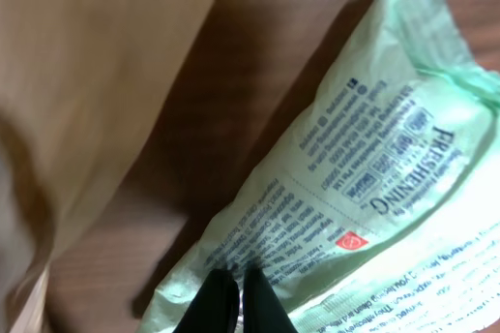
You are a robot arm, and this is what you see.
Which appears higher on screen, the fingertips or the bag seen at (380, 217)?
In the camera image, the bag seen at (380, 217) appears higher than the fingertips.
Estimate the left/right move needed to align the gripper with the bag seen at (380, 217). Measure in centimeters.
Something like 4.0 centimeters to the right.
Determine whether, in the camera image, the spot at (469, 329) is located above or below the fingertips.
In the camera image, the spot at (469, 329) is below the fingertips.
